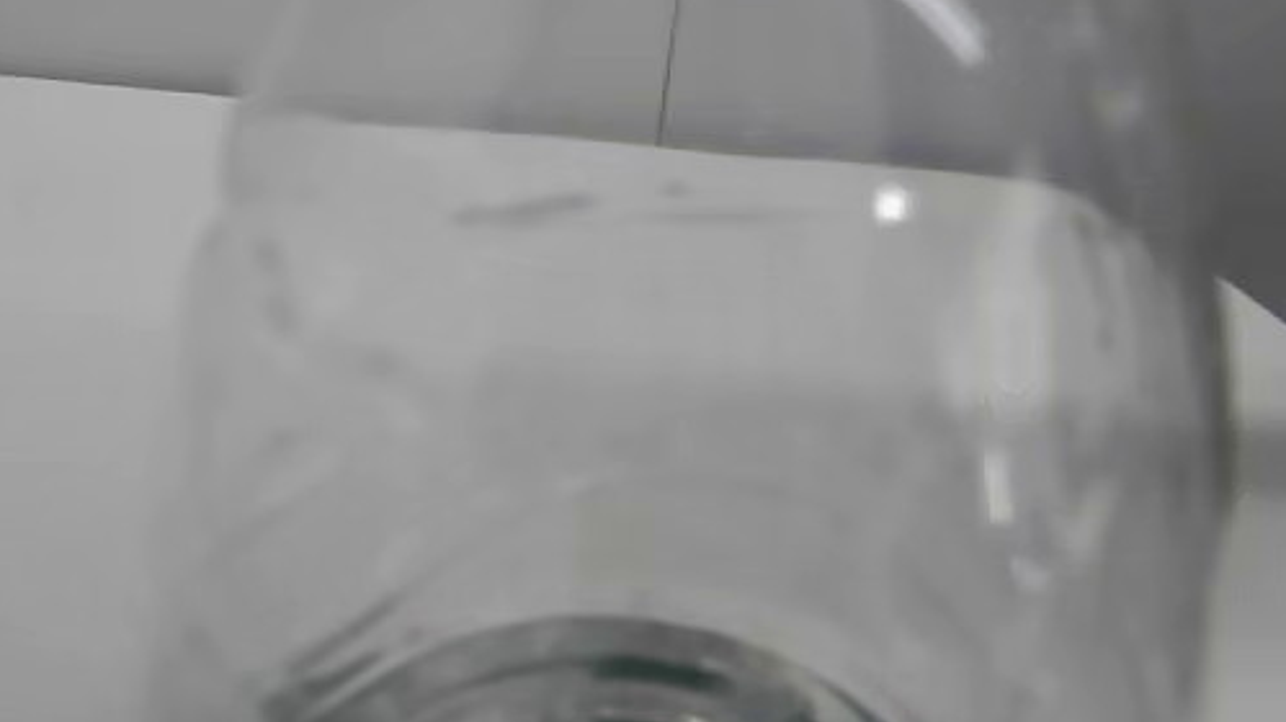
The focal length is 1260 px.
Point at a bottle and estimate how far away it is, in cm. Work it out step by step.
Pixel: (689, 542)
Opposite edges: (163, 544), (1215, 544)
Span in the image = 1215 - 163 = 1052 px
Physical span ≈ 25.0 cm
Distance from the camera = focal length * physical span / span in the image = 1260 * 25.0 / 1052 = 29.9 cm
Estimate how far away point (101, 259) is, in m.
0.398
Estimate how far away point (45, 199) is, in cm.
43.9
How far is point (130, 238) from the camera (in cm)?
41.6
